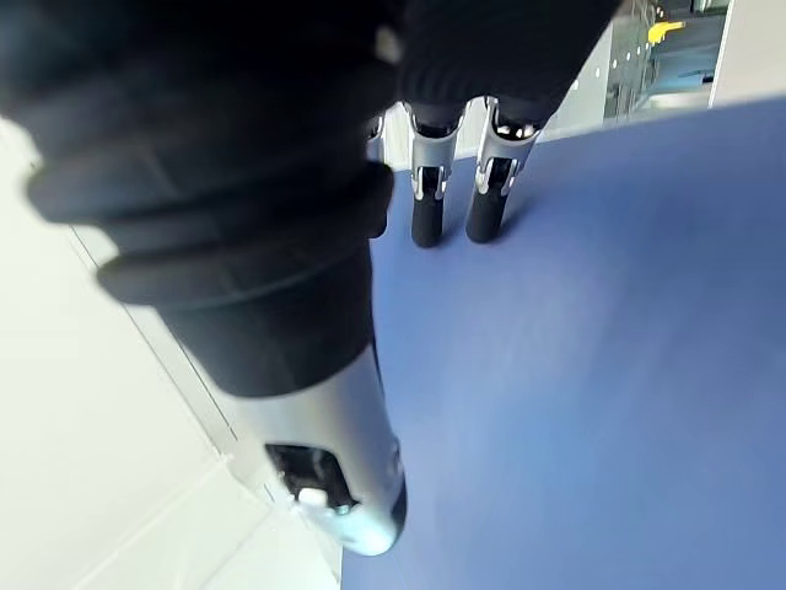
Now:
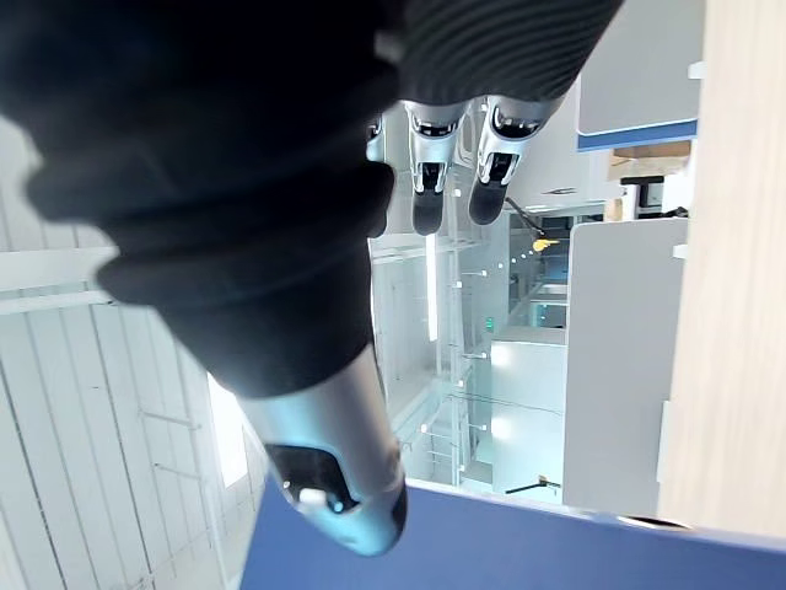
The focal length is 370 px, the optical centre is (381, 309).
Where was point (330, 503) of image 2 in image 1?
on the gripper
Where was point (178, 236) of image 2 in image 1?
on the gripper
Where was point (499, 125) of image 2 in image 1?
on the gripper
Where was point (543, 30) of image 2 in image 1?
on the gripper
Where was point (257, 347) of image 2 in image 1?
on the gripper
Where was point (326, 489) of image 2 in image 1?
on the gripper
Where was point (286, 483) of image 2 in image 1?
on the gripper
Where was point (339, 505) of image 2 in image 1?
on the gripper
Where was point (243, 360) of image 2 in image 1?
on the gripper
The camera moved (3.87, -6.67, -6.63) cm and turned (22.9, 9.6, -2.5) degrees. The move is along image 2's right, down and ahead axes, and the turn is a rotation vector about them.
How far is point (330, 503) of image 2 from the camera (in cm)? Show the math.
Same point in image 1: it moves with the camera, so can't triangulate
Depth by eye ≈ 7.5 cm
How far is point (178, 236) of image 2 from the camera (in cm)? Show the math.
Same point in image 1: it moves with the camera, so can't triangulate
Depth by eye ≈ 5.7 cm
